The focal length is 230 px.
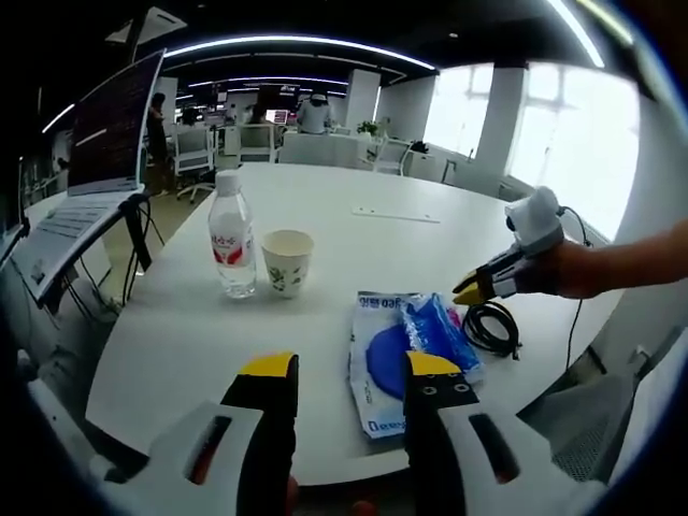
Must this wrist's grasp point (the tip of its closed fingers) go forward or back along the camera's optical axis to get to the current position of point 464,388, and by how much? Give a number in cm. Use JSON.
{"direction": "back", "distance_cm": 4.9}

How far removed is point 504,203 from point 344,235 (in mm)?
1423

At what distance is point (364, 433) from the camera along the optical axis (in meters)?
0.18

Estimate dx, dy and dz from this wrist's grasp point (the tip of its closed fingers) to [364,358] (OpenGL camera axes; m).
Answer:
(0.019, -0.069, -0.123)

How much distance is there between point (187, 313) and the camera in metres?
0.25

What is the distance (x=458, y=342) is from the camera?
0.24m

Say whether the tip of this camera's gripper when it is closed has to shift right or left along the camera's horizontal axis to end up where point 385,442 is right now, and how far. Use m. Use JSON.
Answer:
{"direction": "right", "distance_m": 0.037}

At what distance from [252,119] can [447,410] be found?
322.3cm

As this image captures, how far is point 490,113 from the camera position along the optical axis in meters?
2.42

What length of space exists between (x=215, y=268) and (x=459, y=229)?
2.250ft

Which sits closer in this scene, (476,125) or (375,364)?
(375,364)

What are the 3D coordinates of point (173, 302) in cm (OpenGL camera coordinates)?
(-26.5, -6.9, -25.9)

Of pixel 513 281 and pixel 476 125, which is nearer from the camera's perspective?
pixel 513 281

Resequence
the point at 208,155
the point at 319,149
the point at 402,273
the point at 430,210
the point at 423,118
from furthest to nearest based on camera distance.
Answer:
the point at 423,118, the point at 208,155, the point at 319,149, the point at 430,210, the point at 402,273

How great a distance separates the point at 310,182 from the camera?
826 mm

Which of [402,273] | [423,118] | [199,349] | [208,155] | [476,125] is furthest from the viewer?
[423,118]

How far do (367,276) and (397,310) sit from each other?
0.10 meters

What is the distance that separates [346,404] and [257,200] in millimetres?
581

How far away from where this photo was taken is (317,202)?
2.137 ft

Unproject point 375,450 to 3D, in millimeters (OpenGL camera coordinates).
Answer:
(24, -189, -160)

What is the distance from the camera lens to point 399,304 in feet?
1.05

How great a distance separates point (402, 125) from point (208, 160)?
476.8cm

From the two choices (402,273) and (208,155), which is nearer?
(402,273)

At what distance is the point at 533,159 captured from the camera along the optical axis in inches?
78.91

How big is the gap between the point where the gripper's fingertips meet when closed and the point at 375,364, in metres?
0.14

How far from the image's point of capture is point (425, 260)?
0.47m

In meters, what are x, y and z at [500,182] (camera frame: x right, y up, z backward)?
(2.078, 1.031, -2.549)
